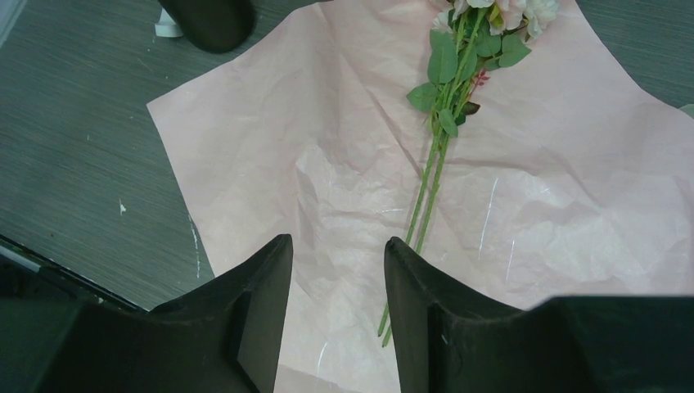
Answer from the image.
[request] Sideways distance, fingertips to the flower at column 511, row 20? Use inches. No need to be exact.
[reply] right by 7 inches
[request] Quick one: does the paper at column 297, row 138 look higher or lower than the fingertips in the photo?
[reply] higher
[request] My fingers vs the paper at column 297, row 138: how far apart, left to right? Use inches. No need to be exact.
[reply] left by 2 inches
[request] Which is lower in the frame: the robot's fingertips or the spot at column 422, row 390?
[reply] the spot at column 422, row 390
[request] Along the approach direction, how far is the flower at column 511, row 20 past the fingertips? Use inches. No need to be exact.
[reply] ~12 inches
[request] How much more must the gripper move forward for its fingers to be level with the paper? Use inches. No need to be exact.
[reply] ~10 inches
